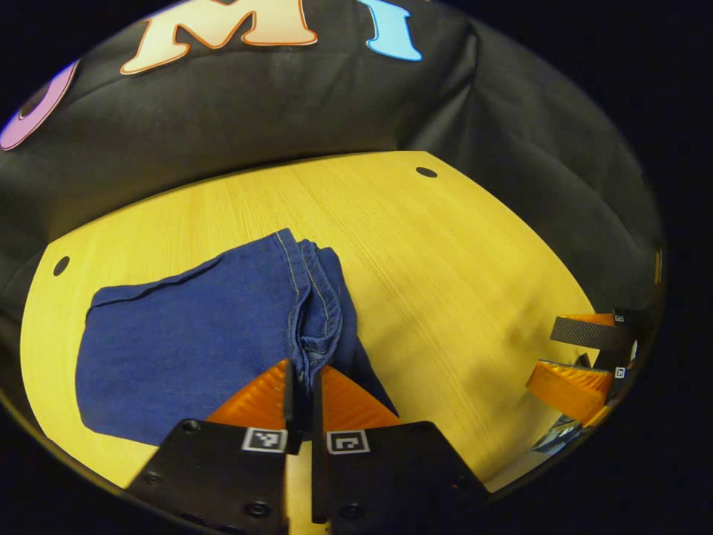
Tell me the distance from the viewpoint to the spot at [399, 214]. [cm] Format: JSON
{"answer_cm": 38.3}
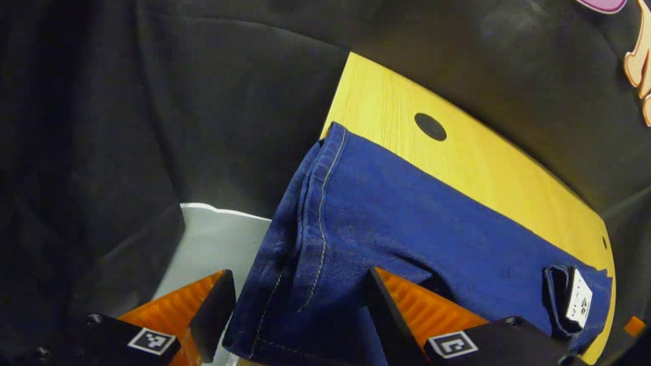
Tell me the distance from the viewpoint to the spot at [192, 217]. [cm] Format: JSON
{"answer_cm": 82.5}
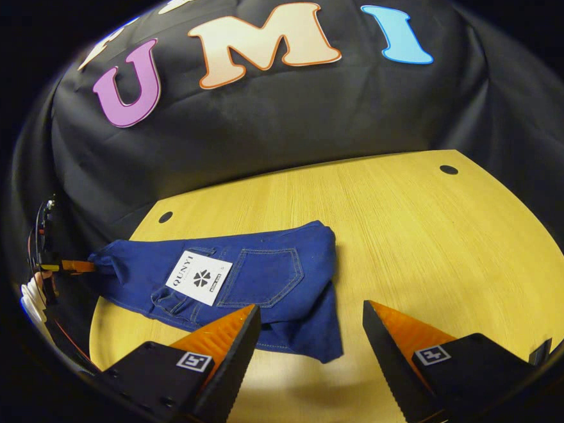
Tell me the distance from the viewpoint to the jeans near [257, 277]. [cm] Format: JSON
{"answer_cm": 27.4}
